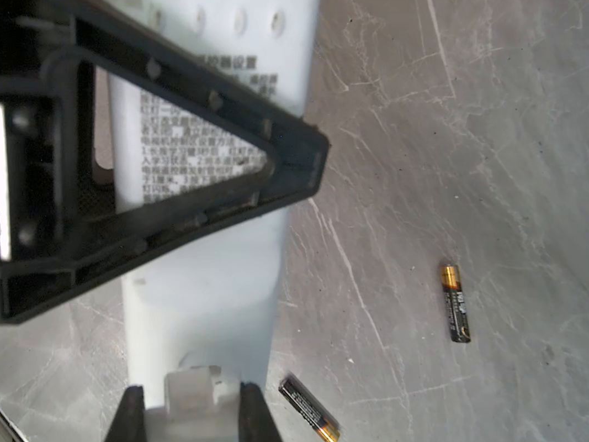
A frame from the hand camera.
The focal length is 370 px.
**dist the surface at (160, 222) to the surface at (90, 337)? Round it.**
roughly 24 cm

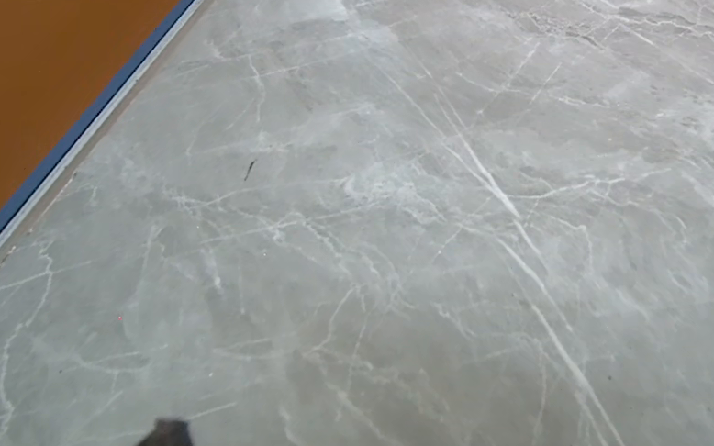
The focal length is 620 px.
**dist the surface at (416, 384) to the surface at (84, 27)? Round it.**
roughly 29 cm

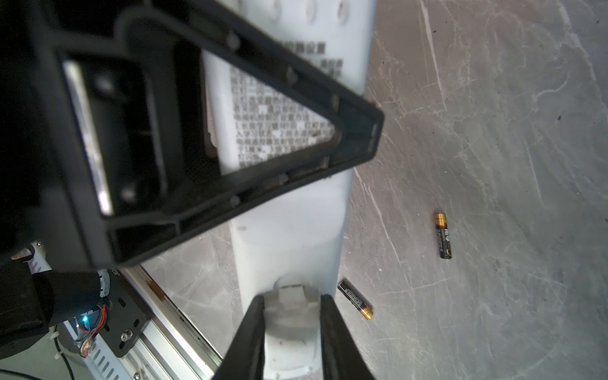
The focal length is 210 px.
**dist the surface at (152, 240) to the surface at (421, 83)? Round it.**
roughly 29 cm

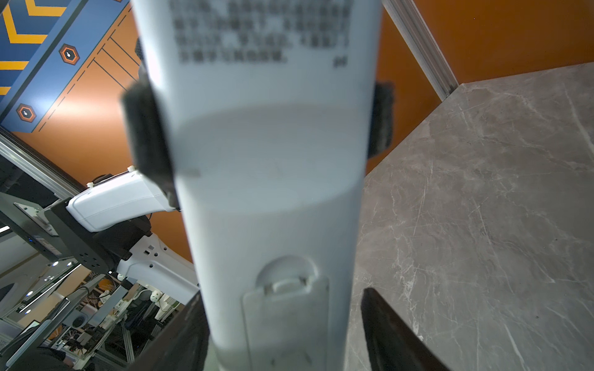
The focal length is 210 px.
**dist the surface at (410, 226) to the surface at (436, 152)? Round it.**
roughly 20 cm

